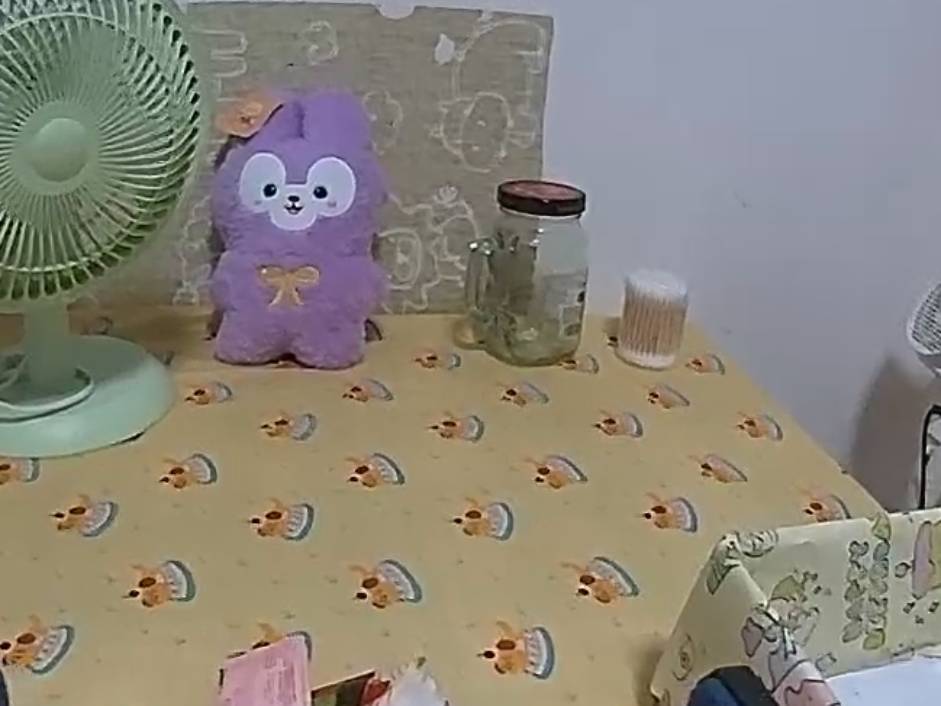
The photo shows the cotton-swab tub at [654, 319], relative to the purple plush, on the right.
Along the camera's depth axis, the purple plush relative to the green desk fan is farther.
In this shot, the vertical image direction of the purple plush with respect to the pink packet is up.
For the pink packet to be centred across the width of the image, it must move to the right.
